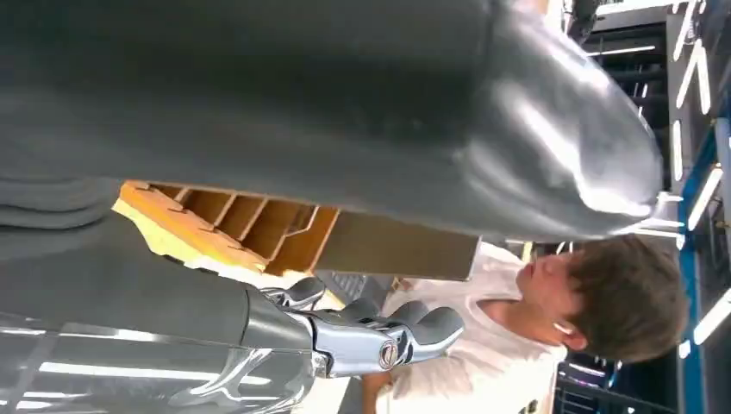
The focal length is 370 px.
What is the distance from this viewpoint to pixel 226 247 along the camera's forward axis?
30.8 centimetres

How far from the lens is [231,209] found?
303 millimetres

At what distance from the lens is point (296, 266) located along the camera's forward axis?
1.077 feet

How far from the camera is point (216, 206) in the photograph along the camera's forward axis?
28.4 cm

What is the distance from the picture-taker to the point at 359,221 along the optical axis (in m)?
0.513
